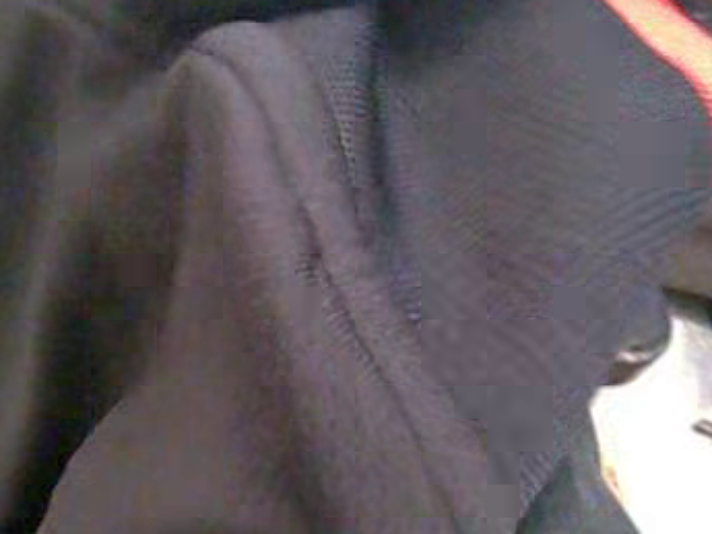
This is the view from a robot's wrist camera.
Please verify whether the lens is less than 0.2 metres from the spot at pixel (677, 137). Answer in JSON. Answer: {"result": true}
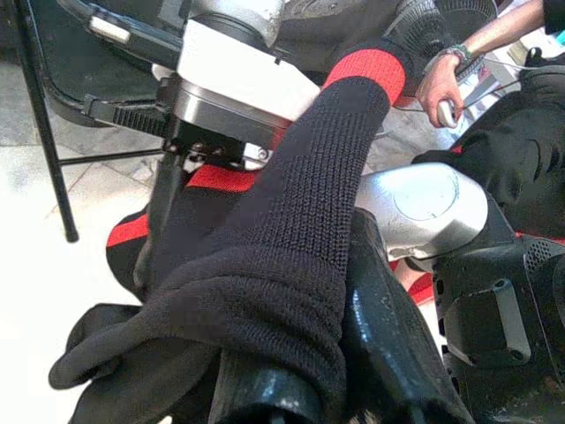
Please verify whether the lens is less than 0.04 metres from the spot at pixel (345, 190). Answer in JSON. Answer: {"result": false}
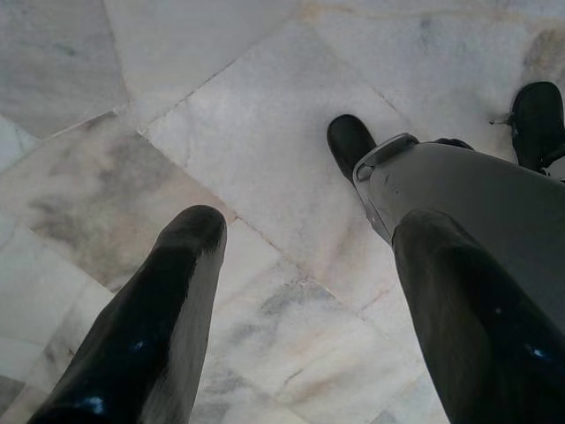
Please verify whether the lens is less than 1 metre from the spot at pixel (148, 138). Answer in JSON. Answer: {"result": true}
